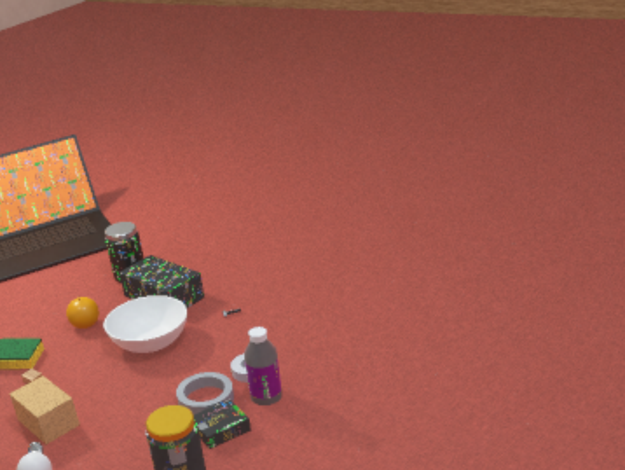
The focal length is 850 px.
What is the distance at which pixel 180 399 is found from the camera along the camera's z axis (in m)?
1.49

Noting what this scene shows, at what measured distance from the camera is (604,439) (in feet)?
4.46

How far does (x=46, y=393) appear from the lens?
4.811 feet

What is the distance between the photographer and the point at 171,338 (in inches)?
64.74

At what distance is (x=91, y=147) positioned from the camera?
2.81m

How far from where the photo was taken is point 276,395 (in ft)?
4.90

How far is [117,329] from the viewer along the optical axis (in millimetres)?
1714

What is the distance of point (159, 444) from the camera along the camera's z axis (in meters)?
1.23

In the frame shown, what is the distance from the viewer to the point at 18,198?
2232 millimetres
